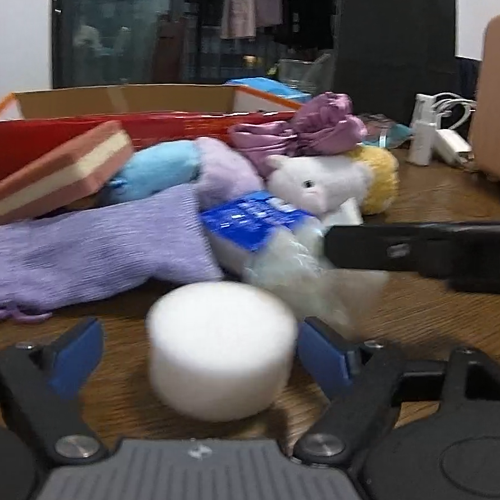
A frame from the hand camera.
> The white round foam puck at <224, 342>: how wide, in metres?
0.050 metres
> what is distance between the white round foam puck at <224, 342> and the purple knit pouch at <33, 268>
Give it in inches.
5.1 inches
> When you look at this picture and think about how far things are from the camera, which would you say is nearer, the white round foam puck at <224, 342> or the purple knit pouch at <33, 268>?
The white round foam puck
